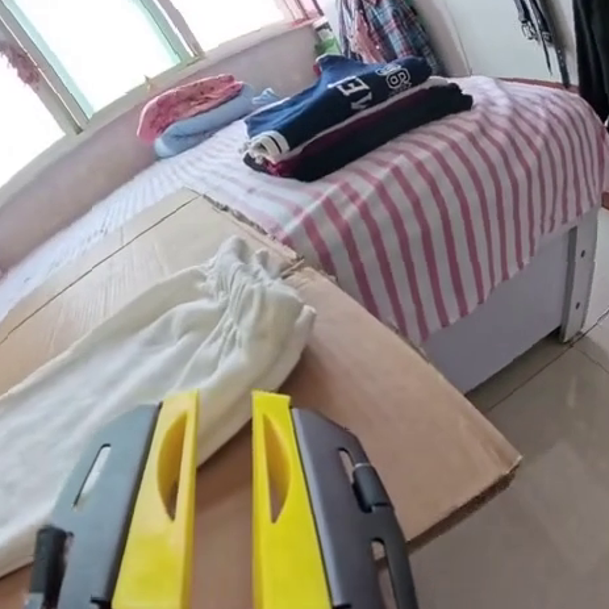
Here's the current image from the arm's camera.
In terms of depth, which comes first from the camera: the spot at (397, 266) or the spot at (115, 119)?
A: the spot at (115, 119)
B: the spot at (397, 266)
B
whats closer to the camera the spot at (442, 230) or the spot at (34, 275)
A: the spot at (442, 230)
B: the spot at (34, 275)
A
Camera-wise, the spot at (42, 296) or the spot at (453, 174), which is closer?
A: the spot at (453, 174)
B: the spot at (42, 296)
A
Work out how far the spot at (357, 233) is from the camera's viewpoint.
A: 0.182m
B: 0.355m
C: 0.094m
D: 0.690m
D
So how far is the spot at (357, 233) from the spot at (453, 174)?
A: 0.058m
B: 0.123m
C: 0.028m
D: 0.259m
D
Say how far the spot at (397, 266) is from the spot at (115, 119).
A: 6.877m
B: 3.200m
B
